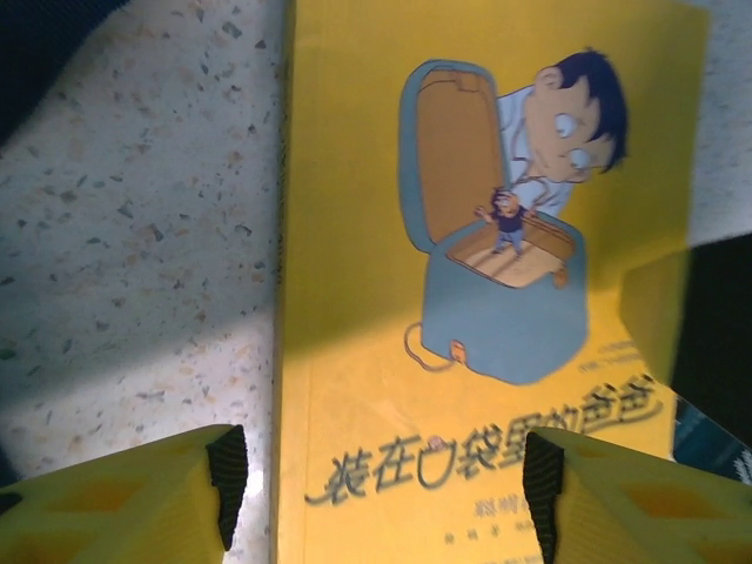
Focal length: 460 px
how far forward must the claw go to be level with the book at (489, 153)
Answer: It's 0.07 m.
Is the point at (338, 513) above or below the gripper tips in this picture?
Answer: The point at (338, 513) appears below the gripper tips in the picture.
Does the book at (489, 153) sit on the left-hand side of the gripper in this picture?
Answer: No
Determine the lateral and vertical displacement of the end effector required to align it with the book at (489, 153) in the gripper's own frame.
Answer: The gripper should go 0.03 m to the right and 0.04 m up.
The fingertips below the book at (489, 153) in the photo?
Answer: Yes.
